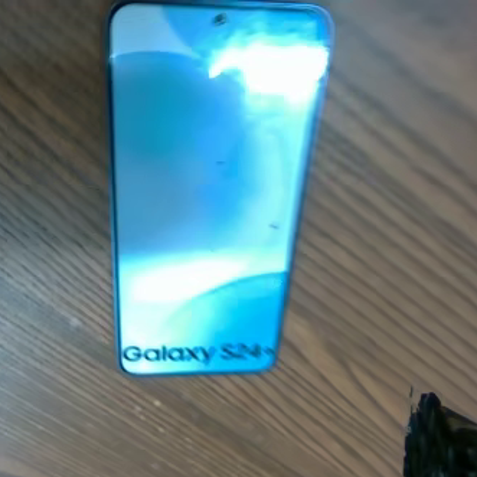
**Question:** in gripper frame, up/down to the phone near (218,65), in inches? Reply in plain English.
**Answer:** The phone is 2.4 inches up.

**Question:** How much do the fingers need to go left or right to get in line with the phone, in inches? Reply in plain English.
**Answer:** Probably 0.4 inches right.

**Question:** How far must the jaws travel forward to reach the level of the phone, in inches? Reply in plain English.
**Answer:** Still 4.0 inches.

